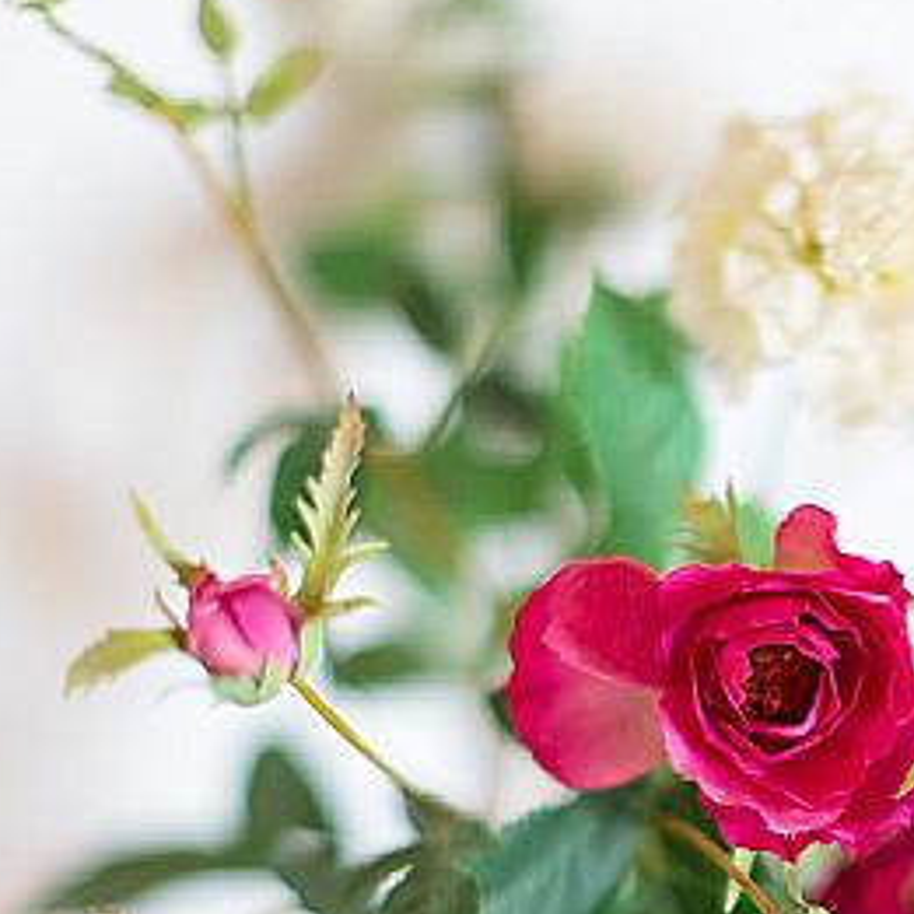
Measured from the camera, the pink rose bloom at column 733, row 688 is 0.532 m away.
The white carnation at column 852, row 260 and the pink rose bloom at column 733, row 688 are 0.085 m apart.
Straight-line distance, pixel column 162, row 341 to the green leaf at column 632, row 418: 0.149 m.
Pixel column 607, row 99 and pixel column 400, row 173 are 0.045 m apart.
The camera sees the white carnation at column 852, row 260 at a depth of 0.588 m.
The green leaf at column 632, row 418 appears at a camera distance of 0.608 m.
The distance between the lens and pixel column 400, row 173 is 0.728 m.
